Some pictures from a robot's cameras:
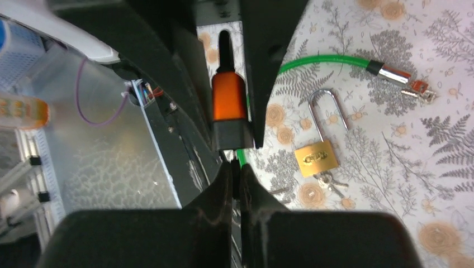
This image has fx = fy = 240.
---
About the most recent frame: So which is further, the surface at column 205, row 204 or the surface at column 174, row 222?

The surface at column 205, row 204 lies farther out.

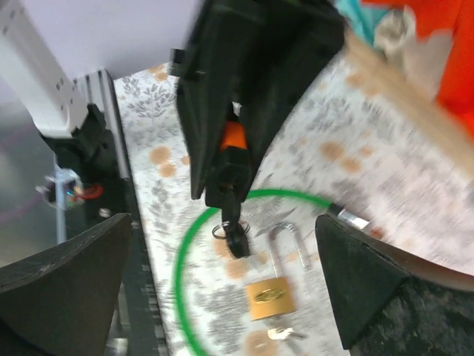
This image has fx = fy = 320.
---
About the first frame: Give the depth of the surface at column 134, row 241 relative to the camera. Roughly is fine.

Looks like 32 mm.

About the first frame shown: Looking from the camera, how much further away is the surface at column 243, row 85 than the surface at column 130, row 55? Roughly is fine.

Looks like 42 mm.

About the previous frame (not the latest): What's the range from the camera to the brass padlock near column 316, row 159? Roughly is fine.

I'd say 373 mm.

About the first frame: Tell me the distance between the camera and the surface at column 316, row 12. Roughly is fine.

It's roughly 405 mm from the lens.

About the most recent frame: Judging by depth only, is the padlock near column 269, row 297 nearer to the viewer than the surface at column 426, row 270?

no

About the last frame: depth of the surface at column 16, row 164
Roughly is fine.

About 610 mm.

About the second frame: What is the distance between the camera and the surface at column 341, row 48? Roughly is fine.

Depth: 165 mm.

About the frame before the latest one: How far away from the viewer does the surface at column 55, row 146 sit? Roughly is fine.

Roughly 644 mm from the viewpoint.

